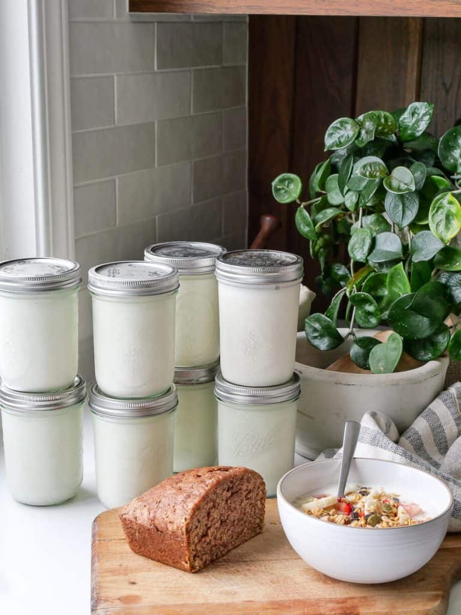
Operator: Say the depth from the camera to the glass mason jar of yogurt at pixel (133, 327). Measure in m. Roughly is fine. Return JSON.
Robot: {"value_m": 1.3}
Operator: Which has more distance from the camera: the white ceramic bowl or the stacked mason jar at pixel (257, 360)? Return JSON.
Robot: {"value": "stacked mason jar"}
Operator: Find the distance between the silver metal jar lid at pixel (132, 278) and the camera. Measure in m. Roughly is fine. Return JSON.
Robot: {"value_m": 1.3}
